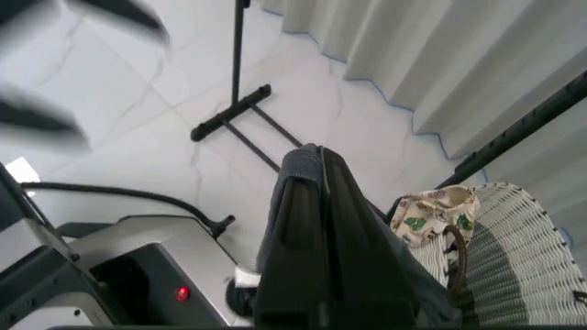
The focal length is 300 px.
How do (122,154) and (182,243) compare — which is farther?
(122,154)

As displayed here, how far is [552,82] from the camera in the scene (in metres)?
0.91

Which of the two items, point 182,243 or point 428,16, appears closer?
point 182,243

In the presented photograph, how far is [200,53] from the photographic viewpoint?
1.31 m

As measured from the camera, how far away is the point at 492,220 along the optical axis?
759 mm

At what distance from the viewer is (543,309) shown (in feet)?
2.06

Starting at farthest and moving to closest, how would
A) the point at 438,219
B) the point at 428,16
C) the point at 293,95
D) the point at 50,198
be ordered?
the point at 293,95, the point at 428,16, the point at 50,198, the point at 438,219

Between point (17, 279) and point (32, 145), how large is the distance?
757 mm

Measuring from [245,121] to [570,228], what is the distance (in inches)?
52.65

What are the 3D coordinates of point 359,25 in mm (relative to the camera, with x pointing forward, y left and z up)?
(1317, -305, 617)

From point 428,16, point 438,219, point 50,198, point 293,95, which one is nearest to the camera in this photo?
point 438,219

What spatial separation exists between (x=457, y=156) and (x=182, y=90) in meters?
1.18

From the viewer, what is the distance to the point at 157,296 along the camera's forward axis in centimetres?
58.1

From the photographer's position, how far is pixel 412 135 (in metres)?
1.33

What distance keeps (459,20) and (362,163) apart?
60.3 centimetres

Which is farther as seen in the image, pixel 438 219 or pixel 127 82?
pixel 127 82

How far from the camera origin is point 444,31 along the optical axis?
3.479ft

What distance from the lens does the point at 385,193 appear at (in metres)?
1.14

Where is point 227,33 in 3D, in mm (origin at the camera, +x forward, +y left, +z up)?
(1409, 303, 621)

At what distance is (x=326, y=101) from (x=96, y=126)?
0.90 metres

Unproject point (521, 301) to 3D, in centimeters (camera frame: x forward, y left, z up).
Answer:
(68.2, -53.7, -32.2)

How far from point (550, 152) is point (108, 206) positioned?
58.44 inches

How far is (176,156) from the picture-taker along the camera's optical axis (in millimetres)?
1030
